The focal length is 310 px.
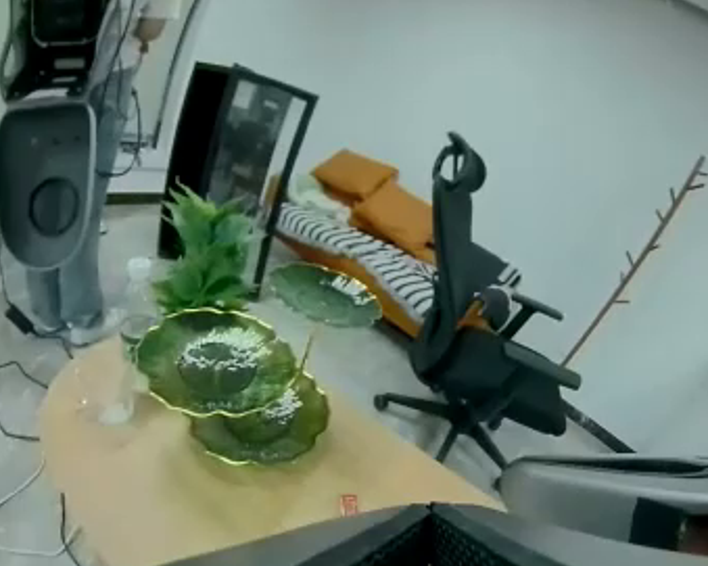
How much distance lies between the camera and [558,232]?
1646 mm

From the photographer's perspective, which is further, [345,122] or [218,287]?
[345,122]

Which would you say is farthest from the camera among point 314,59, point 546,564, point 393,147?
point 314,59

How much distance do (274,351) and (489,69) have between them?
224.3 centimetres

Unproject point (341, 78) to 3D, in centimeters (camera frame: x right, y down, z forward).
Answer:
(-15.9, -168.9, 250.8)

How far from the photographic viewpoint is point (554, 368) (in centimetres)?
71.5

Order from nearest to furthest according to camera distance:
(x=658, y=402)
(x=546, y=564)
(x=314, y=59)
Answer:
(x=546, y=564), (x=658, y=402), (x=314, y=59)

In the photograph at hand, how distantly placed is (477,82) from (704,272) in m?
1.818

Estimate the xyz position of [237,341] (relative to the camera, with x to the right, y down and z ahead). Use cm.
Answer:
(-17.4, 8.1, 46.3)

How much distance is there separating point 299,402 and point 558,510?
557mm

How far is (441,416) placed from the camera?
119.7 centimetres

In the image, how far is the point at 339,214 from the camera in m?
2.257

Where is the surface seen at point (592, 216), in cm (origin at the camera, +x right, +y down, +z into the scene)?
(133.3, -44.6, 150.7)

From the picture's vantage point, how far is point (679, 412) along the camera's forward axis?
1159 millimetres

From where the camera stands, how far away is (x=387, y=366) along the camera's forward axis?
1.598 metres

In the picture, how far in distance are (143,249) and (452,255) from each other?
6.277 ft

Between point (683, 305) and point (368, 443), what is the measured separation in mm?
1894

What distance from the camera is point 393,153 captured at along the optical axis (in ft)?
7.599

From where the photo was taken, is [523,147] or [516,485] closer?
[516,485]

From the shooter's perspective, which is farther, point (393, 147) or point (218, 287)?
point (393, 147)

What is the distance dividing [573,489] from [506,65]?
239.3cm

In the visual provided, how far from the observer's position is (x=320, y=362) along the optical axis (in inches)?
58.10

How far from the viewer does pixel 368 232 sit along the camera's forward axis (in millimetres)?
2161
